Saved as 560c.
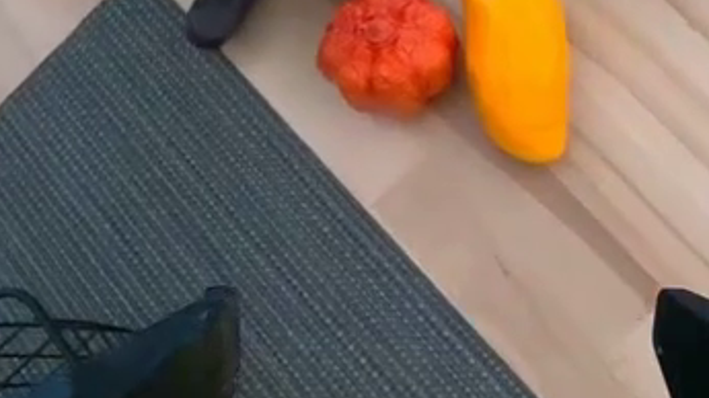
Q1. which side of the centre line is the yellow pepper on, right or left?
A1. right

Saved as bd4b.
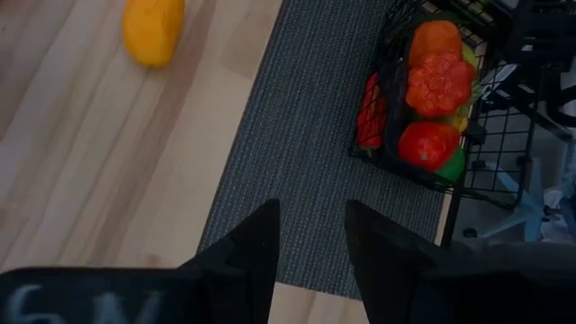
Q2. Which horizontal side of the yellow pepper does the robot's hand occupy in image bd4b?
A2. right

